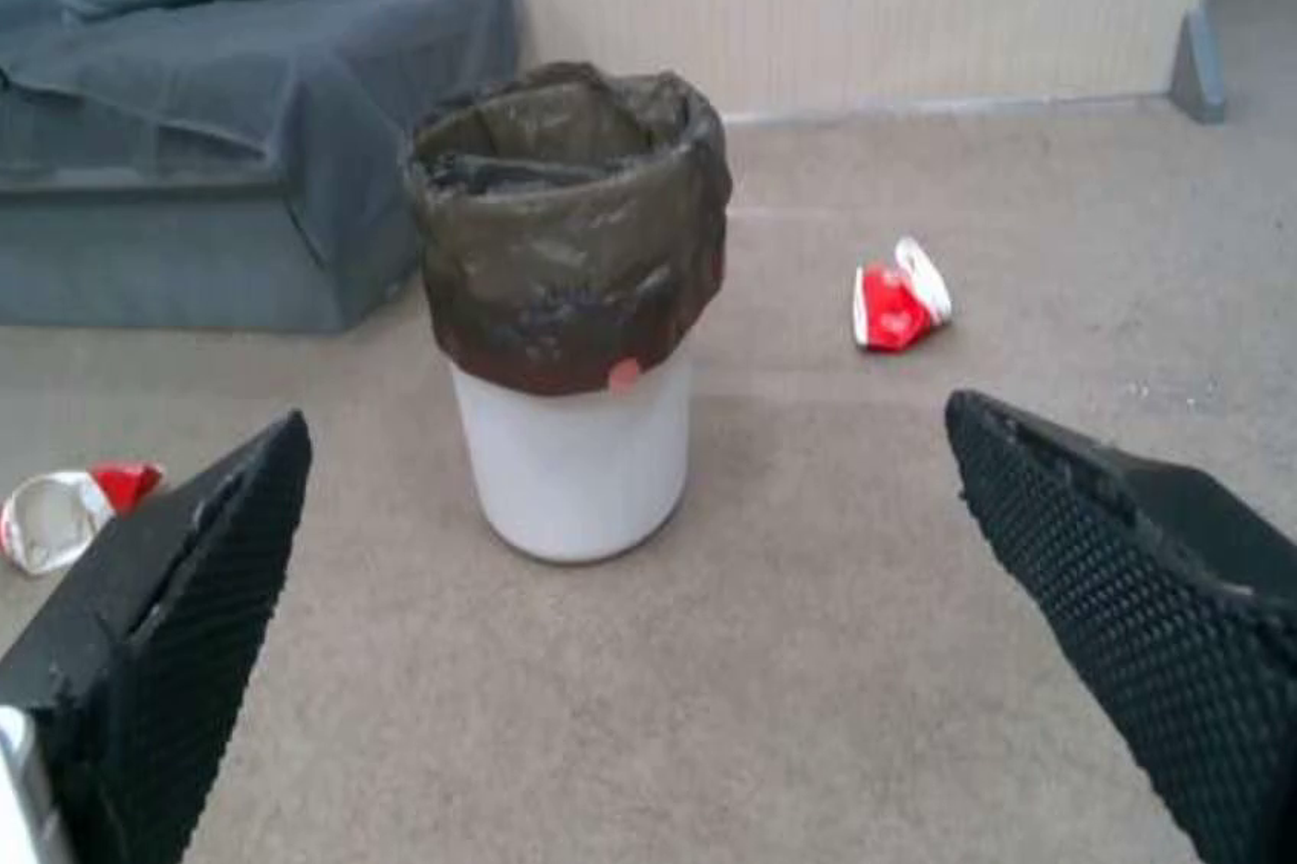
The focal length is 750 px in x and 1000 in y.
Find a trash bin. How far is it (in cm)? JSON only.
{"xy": [580, 366], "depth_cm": 56.4}
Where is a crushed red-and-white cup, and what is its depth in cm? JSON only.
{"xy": [901, 300], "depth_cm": 88.7}
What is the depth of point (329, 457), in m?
0.863
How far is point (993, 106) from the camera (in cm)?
153.4
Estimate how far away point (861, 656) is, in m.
0.565
